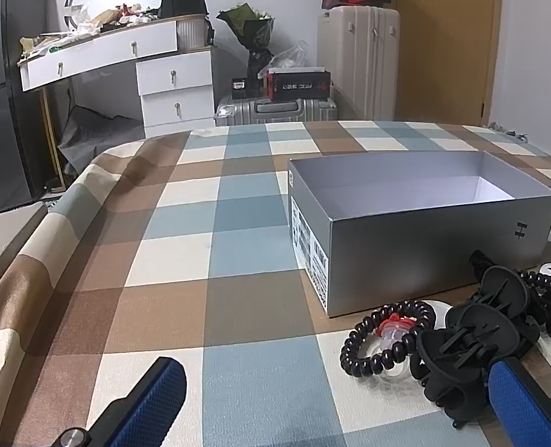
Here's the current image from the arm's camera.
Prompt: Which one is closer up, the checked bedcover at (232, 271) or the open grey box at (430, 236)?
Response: Out of the checked bedcover at (232, 271) and the open grey box at (430, 236), closest to the camera is the open grey box.

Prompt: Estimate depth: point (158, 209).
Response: Measured from the camera, point (158, 209) is 34.6 cm away.

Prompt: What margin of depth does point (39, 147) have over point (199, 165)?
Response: Depth-wise, point (39, 147) exceeds point (199, 165) by 113.2 cm.

